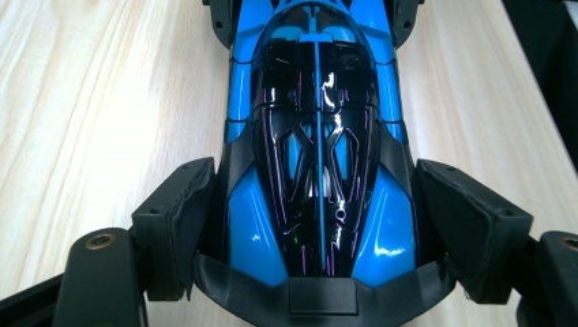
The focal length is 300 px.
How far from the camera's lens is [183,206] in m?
0.069

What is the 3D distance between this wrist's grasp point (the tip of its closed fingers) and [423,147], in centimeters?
5.7

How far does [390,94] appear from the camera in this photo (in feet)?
0.308

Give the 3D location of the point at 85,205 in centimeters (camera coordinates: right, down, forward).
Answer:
(-8.6, 1.7, 12.4)

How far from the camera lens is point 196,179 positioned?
81mm

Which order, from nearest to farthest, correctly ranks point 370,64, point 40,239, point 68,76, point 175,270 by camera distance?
point 175,270, point 370,64, point 40,239, point 68,76

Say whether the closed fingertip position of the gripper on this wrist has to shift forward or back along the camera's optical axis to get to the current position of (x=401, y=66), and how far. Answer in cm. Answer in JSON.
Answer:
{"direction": "forward", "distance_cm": 4.0}

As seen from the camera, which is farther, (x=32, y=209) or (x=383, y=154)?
(x=32, y=209)

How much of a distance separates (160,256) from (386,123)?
71mm

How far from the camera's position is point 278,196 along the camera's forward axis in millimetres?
77

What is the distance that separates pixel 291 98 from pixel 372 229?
42 mm

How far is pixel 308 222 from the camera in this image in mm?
74

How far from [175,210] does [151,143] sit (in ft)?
0.271

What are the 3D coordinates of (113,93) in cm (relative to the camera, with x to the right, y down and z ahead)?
(-8.8, -3.6, 14.8)

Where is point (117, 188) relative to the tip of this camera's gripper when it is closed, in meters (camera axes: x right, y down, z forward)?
(-0.084, 0.003, 0.014)

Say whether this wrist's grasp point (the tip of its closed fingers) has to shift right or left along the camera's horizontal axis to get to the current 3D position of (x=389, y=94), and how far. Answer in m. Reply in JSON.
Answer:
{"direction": "right", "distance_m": 0.022}

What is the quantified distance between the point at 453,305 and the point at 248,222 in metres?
0.085

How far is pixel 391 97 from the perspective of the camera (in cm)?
9.4

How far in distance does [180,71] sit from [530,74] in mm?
181

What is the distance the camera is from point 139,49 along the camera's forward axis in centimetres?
16.0

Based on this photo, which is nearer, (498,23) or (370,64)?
(370,64)

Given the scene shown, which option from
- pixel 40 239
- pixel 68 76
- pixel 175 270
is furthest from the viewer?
pixel 68 76

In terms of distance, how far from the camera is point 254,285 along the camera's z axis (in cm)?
6.7

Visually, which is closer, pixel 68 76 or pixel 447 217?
pixel 447 217

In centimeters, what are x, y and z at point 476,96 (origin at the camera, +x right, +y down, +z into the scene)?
(9.3, -3.4, 14.6)

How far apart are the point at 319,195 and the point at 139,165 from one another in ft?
0.308

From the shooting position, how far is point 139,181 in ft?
0.422
